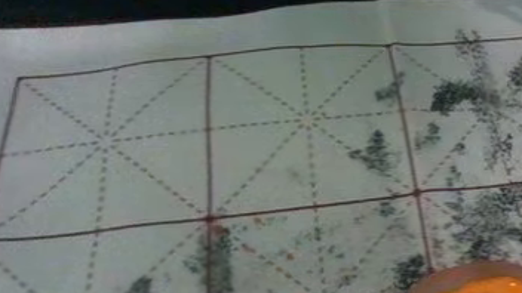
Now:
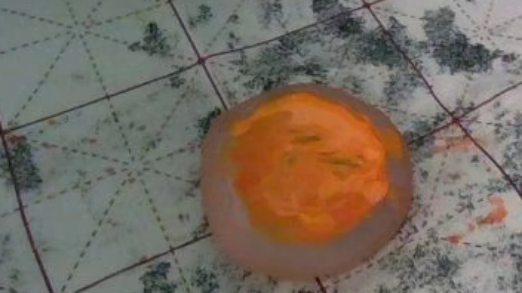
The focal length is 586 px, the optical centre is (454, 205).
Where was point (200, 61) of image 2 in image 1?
[416, 193]
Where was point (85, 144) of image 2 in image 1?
[282, 258]
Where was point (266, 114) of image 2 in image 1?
out of view
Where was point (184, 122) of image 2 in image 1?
[383, 261]
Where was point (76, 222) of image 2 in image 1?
out of view
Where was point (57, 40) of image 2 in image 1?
[284, 126]
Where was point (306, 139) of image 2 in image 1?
out of view
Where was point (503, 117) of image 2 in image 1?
out of view
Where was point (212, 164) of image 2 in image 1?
out of view
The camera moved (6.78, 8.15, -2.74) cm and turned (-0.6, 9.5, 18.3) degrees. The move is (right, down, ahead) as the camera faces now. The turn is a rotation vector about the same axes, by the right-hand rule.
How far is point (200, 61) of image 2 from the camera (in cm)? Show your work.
Match in image 1: (416, 193)
Lens distortion: small
Without the rotation = (416, 193) rotated by (0.6, -9.5, -18.3) degrees = (315, 215)
Parallax in y = 215 - 61 = 154 px
Pixels from centre = 215 - 205 = 10 px
Depth = (focal length × move down - pixels from centre × move ahead) / parallax = (586 × 8.15 - 10 × (-2.74)) / 154 = (4775.9 - (-27.4)) / 154 = 4803.3 / 154 = 31.2 cm
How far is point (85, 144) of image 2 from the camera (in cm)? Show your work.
Match in image 1: (282, 258)
Lens distortion: small
Without the rotation = (282, 258) rotated by (0.6, -9.5, -18.3) degrees = (199, 326)
Parallax in y = 326 - 144 = 182 px
Pixels from centre = 326 - 205 = 121 px
Depth = (focal length × move down - pixels from centre × move ahead) / parallax = (586 × 8.15 - 121 × (-2.74)) / 182 = (4775.9 - (-331.54)) / 182 = 5107.44 / 182 = 28.1 cm
